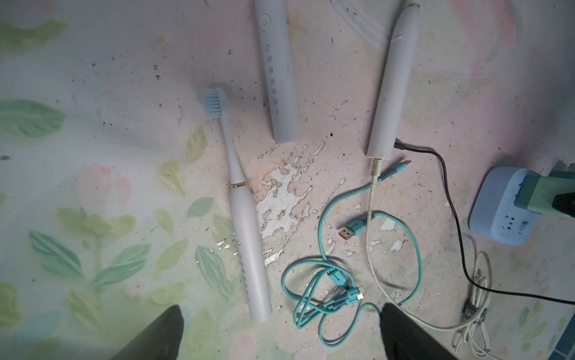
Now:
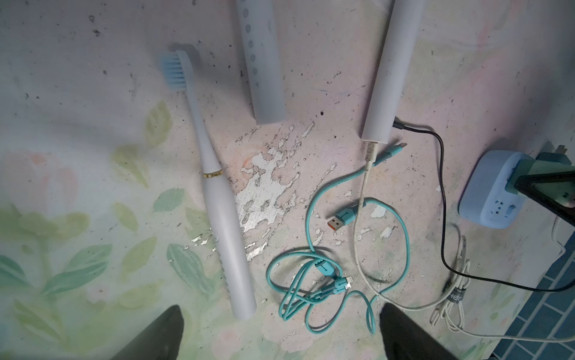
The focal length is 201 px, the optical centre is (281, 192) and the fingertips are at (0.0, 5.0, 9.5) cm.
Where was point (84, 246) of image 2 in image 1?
[129, 245]
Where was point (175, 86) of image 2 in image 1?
[212, 114]
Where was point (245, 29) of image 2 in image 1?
[269, 70]
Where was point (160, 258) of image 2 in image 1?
[189, 258]
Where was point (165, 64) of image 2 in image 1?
[206, 98]
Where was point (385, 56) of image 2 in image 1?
[384, 86]
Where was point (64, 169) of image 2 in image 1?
[122, 179]
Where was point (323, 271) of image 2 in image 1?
[335, 280]
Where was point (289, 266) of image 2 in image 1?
[302, 274]
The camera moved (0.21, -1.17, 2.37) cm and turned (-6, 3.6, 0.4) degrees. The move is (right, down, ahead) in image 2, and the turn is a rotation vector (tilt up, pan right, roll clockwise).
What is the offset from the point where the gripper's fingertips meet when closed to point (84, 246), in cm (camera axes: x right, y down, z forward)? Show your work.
Same point in image 1: (129, 245)
Lens distortion: small
With the camera's turn undone = (129, 245) rotated by (6, -3.6, -0.4) degrees = (112, 226)
Disparity in x = 112 − 84 = 28 px
Pixels from centre = 112 − 281 = -169 px
Depth = (focal length × move right − pixels from centre × move ahead) ÷ disparity = (201 × 0.21 − (-169) × 2.37) ÷ 28 = (42.21 − (-400.53)) ÷ 28 = 442.74 ÷ 28 = 15.8 cm
Right of the camera ≈ -15.5 cm
Down from the camera ≈ 3.9 cm
From the fingertips = (right, down, depth) − fingertips = (-15.5, 3.9, 15.8) − (0.0, 5.0, 9.5) = (-15.5, -1.1, 6.3) cm
Is that point where the fingertips would close? no
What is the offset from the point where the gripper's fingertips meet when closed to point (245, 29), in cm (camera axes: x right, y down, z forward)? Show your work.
Same point in image 1: (269, 70)
Lens distortion: small
With the camera's turn undone = (269, 70) rotated by (6, -3.6, -0.4) degrees = (254, 38)
Disparity in x = 254 − 245 = 9 px, too small to triangulate
Depth ≈ 13.0 cm
Right of the camera ≈ -2.3 cm
Down from the camera ≈ -9.9 cm
From the fingertips = (right, down, depth) − fingertips = (-2.3, -9.9, 13.0) − (0.0, 5.0, 9.5) = (-2.3, -14.9, 3.5) cm
Is that point where the fingertips would close? no
